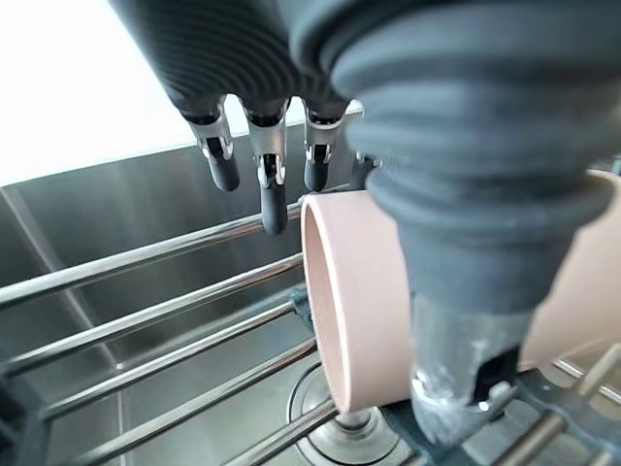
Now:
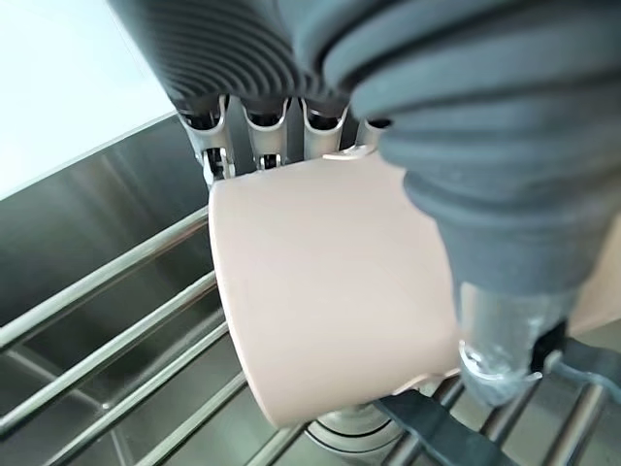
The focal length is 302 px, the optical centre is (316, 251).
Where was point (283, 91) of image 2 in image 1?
on the gripper
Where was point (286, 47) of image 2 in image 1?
on the gripper
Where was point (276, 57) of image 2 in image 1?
on the gripper
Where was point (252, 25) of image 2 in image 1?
on the gripper
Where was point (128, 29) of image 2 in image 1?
on the gripper
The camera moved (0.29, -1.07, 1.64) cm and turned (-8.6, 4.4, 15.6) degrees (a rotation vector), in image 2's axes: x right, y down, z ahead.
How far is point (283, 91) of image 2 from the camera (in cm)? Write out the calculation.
Match in image 1: it moves with the camera, so can't triangulate
Depth by eye ≈ 8.2 cm
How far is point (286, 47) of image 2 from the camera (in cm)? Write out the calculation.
Match in image 1: it moves with the camera, so can't triangulate
Depth by eye ≈ 6.5 cm
